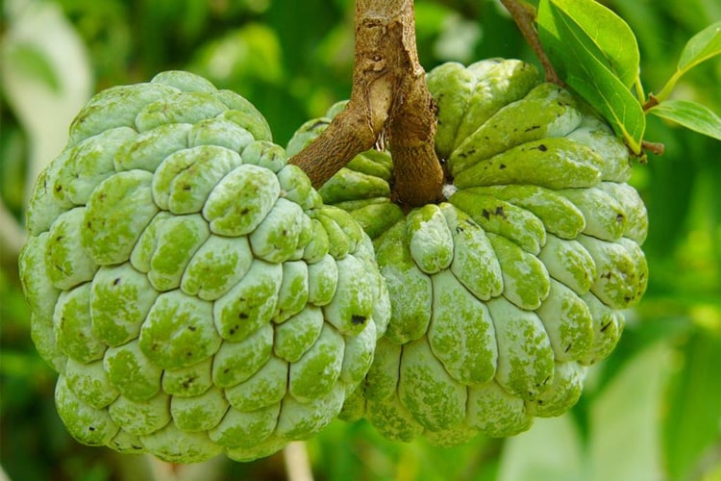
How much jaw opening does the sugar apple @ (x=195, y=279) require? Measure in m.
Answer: 0.080m.
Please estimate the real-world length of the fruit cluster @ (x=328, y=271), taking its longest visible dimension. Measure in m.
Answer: 0.130m.
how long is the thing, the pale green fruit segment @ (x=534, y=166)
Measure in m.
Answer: 0.032m.
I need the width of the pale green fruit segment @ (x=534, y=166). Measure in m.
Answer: 0.010m.
